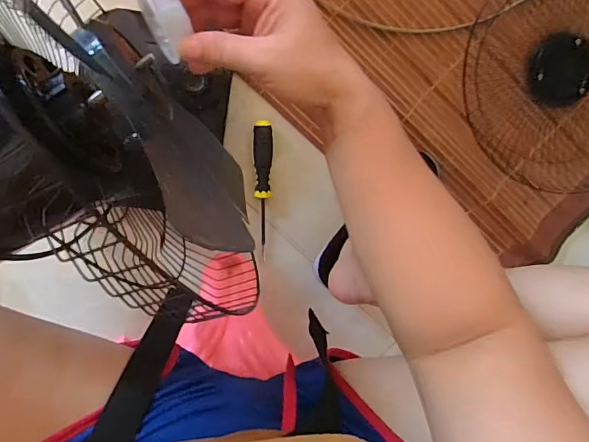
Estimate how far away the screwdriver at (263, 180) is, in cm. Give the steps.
Edges: (264, 120), (263, 257)
Physical size across the view: about 19.8 cm
Size in the image = sqrt((264 - 263)^2 + (257 - 120)^2) = 137 px
Focal length: about 470 px
Distance from the camera = focal length * physical size / size in the image = 470 * 19.8 / 137 = 67.9 cm
